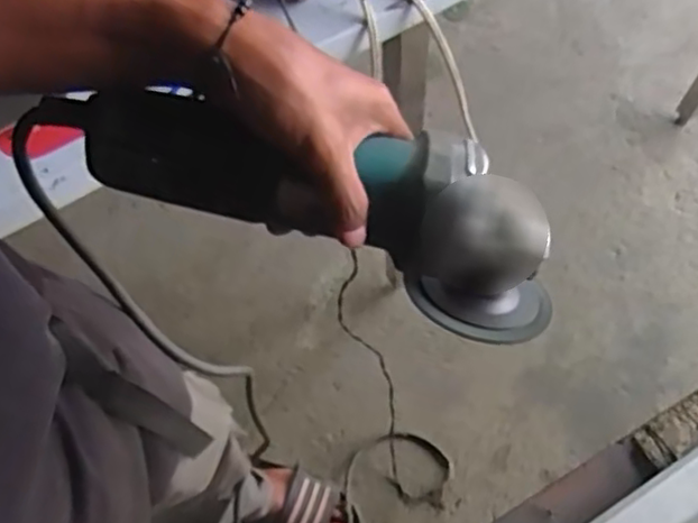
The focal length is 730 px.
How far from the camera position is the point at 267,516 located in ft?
3.95

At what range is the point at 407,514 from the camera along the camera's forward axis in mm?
1260

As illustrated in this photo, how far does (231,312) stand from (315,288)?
0.17 meters

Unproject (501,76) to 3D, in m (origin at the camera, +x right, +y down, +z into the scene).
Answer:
(0.338, -0.411, 1.619)

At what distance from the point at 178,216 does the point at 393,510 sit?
0.70m

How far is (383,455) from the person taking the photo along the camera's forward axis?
4.250 ft

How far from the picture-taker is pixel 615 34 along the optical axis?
1615mm

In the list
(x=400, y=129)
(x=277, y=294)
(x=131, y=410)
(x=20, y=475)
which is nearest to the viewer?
(x=20, y=475)

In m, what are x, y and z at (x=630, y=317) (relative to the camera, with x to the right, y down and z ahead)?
(0.534, 0.106, 1.381)

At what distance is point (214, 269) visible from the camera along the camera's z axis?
1425 mm

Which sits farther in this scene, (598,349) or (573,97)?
(573,97)

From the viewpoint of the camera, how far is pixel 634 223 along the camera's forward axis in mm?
1436

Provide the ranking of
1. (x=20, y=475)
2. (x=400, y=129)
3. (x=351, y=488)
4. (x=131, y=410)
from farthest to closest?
(x=351, y=488) → (x=131, y=410) → (x=400, y=129) → (x=20, y=475)

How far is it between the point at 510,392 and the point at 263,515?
477 millimetres

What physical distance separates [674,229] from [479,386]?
20.03 inches

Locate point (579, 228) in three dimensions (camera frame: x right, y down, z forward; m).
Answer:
(0.456, -0.066, 1.439)

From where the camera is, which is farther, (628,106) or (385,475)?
(628,106)

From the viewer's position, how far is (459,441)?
1.30 meters

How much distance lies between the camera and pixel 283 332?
1.39 metres

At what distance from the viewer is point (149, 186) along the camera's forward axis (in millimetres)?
414

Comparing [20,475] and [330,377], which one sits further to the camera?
[330,377]

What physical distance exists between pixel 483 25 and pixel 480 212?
141.1 cm

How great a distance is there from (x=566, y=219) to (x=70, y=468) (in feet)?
3.92
